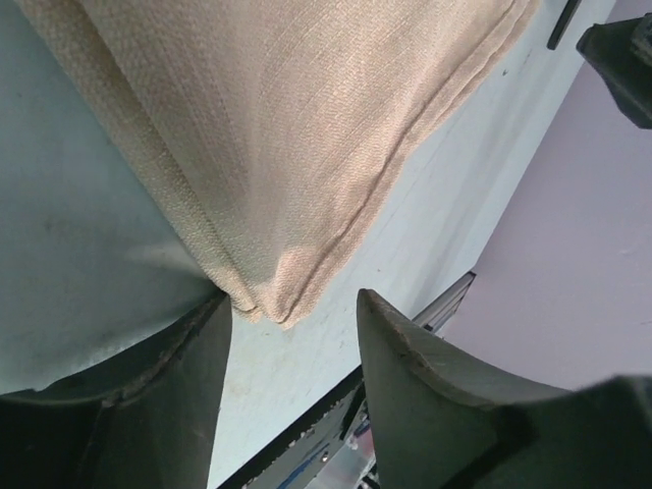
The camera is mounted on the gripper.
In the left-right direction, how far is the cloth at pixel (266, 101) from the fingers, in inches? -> left 0.2 in
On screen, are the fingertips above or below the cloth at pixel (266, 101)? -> below
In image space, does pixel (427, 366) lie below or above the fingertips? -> below
